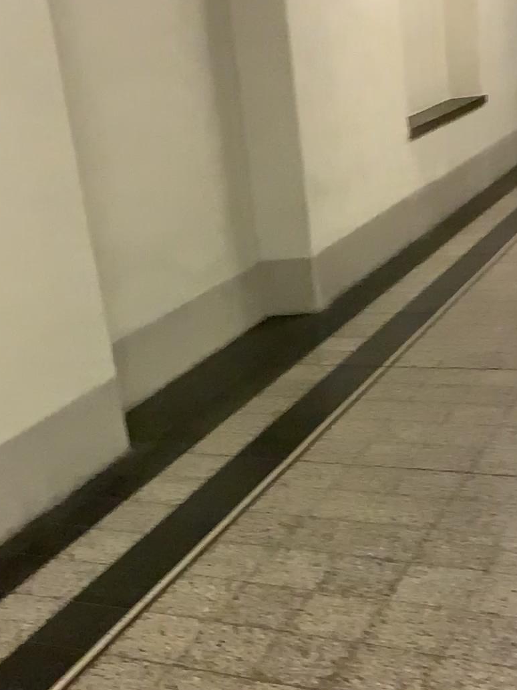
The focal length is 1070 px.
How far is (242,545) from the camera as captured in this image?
308 centimetres

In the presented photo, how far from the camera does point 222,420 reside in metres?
4.09

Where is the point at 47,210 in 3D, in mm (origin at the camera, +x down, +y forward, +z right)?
(-445, 3568, -700)

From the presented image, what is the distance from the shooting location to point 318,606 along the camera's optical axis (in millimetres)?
2708

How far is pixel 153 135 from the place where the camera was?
4631 mm

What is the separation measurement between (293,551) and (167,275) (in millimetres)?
2049

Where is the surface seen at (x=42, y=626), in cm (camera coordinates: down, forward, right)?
(74, 277, -57)

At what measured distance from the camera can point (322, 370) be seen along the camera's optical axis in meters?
4.51

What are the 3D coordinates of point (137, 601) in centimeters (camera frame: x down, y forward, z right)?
(69, 283, -32)

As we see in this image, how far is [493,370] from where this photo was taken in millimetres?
4260

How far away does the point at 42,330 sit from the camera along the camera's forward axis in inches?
139

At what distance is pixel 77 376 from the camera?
12.2 feet

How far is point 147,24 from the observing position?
4.55 m
